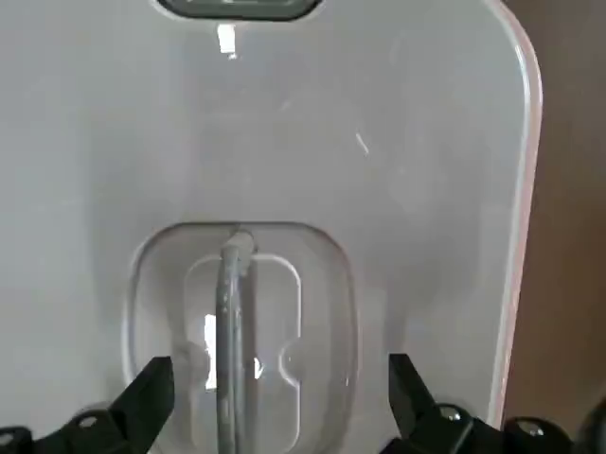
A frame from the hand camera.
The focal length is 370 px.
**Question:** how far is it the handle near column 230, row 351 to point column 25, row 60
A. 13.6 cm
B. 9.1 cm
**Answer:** A. 13.6 cm

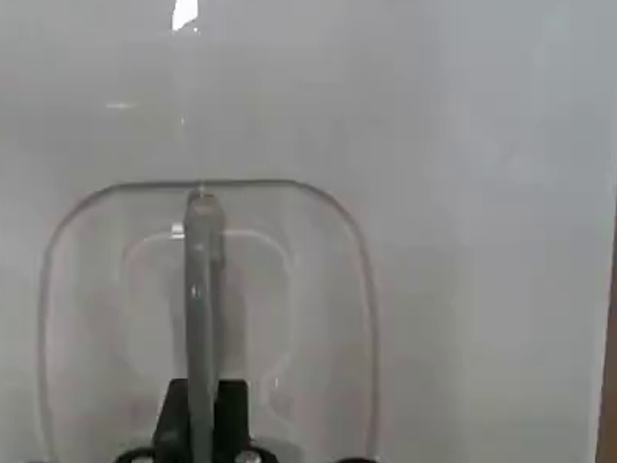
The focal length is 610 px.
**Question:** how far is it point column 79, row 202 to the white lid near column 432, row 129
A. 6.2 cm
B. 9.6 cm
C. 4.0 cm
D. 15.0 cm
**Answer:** B. 9.6 cm

